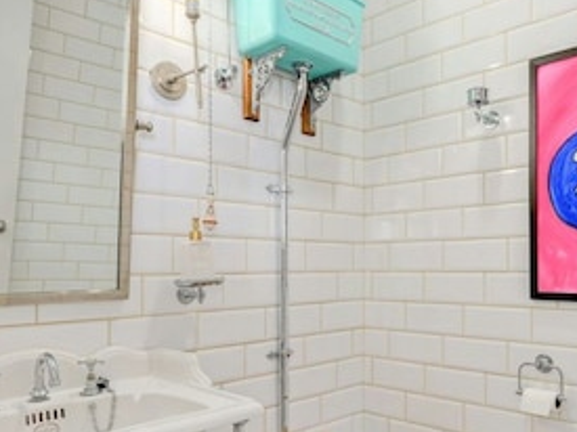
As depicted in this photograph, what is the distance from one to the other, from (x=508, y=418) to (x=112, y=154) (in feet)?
4.47

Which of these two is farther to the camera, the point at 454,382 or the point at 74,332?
the point at 454,382

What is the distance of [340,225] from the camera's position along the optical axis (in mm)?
2046

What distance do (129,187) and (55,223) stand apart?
0.64ft

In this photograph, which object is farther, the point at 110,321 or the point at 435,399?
the point at 435,399

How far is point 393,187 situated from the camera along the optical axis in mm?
2011

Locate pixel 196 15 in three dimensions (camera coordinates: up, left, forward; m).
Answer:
(0.54, 0.23, 1.67)

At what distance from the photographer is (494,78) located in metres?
1.72

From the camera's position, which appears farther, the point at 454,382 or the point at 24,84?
the point at 454,382

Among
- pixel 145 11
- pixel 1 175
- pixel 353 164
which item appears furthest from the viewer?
pixel 353 164

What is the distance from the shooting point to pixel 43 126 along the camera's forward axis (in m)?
1.46

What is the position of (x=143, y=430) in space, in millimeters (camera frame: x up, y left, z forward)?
(-403, 259, 1045)

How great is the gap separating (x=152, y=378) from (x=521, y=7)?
152 cm

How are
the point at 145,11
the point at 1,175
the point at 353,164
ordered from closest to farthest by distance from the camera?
1. the point at 1,175
2. the point at 145,11
3. the point at 353,164

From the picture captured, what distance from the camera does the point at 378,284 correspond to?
203 cm

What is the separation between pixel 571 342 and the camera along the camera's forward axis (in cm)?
145

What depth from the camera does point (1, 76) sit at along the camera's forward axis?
4.66 ft

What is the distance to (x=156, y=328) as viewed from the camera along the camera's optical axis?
1.58 meters

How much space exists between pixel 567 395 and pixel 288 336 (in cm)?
89

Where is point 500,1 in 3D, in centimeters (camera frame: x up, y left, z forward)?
(66, -67, 172)

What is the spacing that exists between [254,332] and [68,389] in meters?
0.56

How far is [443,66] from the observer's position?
187cm

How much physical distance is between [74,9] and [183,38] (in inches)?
11.1
